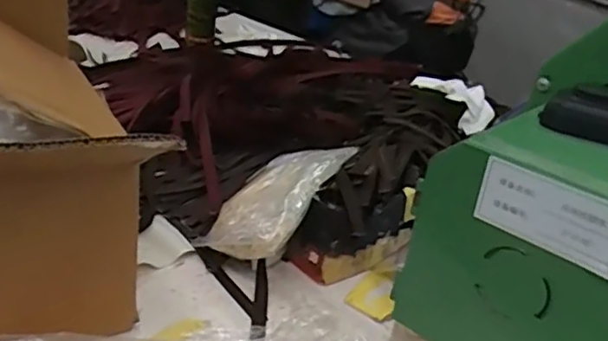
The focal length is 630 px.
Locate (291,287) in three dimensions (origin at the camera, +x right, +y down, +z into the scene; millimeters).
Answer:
(-14, 134, 718)

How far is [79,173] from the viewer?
0.506m

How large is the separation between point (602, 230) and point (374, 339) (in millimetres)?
361

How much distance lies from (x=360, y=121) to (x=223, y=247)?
0.344 m

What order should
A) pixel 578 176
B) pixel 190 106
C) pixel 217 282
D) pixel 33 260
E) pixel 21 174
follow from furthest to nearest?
pixel 190 106
pixel 217 282
pixel 33 260
pixel 21 174
pixel 578 176

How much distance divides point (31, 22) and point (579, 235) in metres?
0.708

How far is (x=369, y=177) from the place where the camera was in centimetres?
76.7

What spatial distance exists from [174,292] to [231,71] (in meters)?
0.503

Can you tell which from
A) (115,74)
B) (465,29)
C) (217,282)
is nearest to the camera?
(217,282)

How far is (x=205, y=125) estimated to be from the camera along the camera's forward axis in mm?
983

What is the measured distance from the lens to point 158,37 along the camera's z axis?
4.630ft

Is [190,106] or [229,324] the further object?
[190,106]

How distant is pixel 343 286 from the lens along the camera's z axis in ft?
2.388

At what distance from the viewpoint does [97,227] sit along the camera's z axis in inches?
22.18

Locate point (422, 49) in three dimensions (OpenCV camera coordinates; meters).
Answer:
(0.352, -0.359, 1.870)

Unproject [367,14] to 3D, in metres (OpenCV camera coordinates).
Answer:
(0.205, -0.503, 2.020)

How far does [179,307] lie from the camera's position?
2.170 feet

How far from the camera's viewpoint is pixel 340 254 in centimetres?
73.7

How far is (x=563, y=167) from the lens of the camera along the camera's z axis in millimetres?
352

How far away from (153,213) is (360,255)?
10.45 inches

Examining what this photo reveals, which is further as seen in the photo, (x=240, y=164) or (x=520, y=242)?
(x=240, y=164)

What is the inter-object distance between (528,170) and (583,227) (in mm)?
42

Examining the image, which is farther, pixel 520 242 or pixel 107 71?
pixel 107 71
